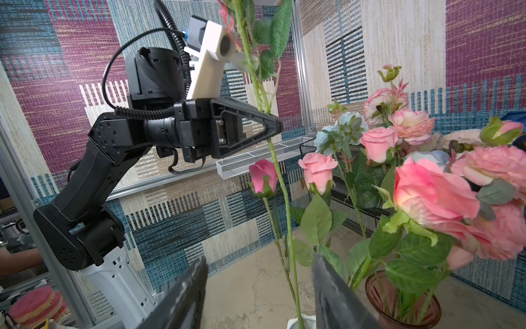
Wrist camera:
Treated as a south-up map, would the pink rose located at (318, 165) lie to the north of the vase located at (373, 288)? no
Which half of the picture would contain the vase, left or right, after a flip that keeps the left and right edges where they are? right
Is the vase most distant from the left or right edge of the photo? left
